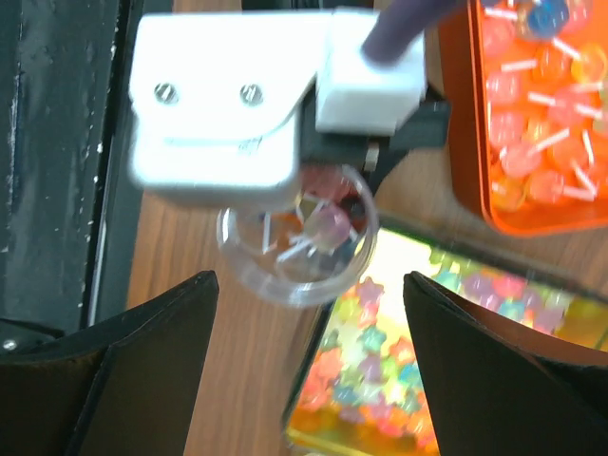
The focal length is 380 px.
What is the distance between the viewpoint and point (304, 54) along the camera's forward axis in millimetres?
86

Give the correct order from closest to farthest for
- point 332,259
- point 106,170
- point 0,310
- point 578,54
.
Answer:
point 332,259 < point 578,54 < point 106,170 < point 0,310

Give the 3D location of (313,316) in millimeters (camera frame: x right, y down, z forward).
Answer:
(2, 64, 290)

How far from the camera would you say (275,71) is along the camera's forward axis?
3.38 inches

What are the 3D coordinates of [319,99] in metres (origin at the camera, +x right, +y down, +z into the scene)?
(0.002, -0.027, 0.075)

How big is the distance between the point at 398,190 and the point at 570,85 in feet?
0.40

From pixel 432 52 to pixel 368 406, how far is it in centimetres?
25.8

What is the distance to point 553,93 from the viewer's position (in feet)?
0.77

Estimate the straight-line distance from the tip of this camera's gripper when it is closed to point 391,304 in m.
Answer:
0.14

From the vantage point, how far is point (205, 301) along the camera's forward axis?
134 millimetres

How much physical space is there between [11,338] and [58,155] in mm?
159

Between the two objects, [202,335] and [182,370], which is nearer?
[182,370]

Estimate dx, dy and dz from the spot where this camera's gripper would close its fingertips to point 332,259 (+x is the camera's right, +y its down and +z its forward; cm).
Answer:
(1.3, -0.4, 5.1)

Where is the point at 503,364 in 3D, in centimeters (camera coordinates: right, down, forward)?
(3.7, 2.5, 7.2)

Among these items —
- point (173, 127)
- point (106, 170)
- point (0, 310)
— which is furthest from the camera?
point (0, 310)

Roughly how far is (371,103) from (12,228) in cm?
32.1

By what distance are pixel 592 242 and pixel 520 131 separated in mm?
98

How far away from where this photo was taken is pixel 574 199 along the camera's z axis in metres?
0.25

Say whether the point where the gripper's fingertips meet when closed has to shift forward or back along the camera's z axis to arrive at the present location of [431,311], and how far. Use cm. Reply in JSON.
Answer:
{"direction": "back", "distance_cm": 3.5}

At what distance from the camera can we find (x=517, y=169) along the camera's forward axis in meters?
0.24

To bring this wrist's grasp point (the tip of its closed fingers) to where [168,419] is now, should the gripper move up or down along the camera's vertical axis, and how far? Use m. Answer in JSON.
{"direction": "down", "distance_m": 0.032}

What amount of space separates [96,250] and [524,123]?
12.77 inches

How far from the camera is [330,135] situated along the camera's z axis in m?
0.09

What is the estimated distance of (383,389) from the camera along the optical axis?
0.29 m

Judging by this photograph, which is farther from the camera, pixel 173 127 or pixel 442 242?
pixel 442 242

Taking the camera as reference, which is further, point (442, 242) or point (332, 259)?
point (442, 242)

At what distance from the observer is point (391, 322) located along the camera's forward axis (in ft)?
0.91
